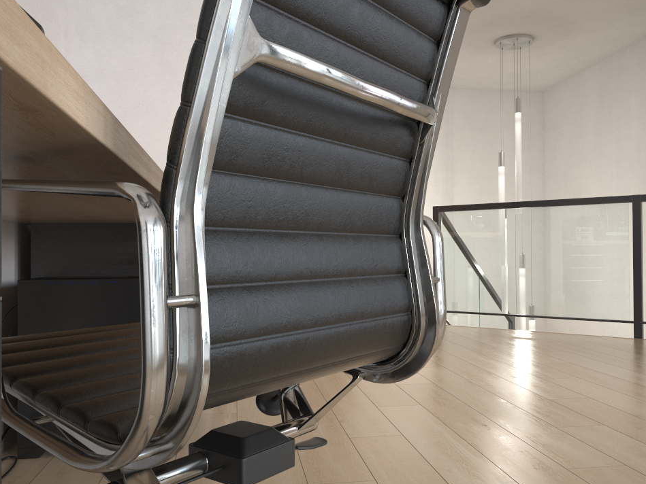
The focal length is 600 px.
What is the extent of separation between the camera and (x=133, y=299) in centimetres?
182

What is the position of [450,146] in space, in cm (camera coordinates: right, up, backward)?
(161, 120, -761)

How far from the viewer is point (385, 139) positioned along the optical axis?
838 millimetres

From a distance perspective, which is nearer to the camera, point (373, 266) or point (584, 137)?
point (373, 266)

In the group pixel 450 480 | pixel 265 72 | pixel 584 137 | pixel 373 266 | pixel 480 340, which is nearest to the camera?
pixel 265 72

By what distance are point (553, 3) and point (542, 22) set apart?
438 mm

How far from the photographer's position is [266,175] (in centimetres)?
67

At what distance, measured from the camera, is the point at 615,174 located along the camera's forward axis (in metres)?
6.37

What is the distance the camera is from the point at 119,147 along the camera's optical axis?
0.67 m

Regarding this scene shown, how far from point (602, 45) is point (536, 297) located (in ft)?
10.1

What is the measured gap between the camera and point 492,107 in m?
7.76

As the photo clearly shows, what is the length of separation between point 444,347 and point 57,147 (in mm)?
3467

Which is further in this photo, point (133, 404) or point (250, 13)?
point (133, 404)

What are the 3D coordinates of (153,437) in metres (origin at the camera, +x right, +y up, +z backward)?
(-0.16, -0.18, -0.56)

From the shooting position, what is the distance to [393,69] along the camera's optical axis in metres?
0.81

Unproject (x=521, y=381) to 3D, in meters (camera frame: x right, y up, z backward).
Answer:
(0.93, -0.65, -2.81)

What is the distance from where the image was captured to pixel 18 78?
0.37 metres

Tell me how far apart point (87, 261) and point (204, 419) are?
27.6 inches

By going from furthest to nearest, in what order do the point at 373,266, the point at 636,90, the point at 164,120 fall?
the point at 636,90 → the point at 164,120 → the point at 373,266

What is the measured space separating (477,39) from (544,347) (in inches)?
134

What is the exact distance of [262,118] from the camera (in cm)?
65

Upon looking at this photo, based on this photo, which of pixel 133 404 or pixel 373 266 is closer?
pixel 133 404

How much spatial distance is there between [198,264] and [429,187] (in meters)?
6.73
